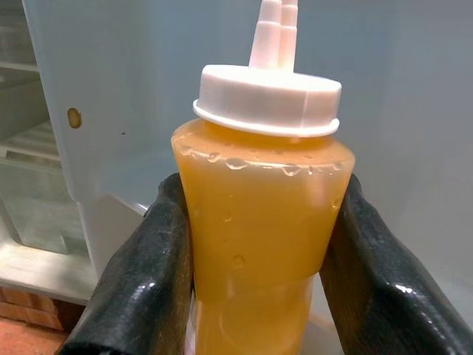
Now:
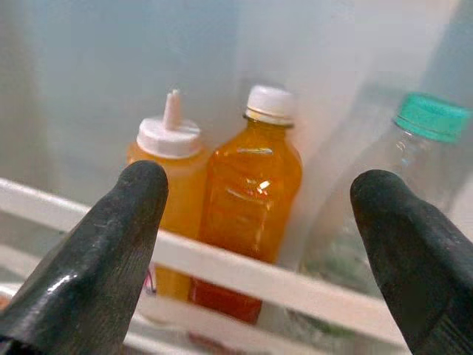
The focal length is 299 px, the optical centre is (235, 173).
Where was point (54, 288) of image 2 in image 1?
on the gripper
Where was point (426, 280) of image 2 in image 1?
on the gripper
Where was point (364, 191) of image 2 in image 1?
on the gripper
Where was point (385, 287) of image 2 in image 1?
on the gripper
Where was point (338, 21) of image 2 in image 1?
out of view
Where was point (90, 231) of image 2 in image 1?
on the gripper
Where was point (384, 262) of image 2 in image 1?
on the gripper
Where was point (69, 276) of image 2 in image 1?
on the gripper
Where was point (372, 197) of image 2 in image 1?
on the gripper
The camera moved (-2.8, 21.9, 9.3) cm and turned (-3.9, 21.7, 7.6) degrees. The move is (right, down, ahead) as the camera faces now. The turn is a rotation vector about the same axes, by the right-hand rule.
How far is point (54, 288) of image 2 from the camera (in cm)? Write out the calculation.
In image 1: it moves with the camera, so can't triangulate
Depth ≈ 5.3 cm
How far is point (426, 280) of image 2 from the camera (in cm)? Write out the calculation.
In image 1: it moves with the camera, so can't triangulate
Depth ≈ 6.5 cm
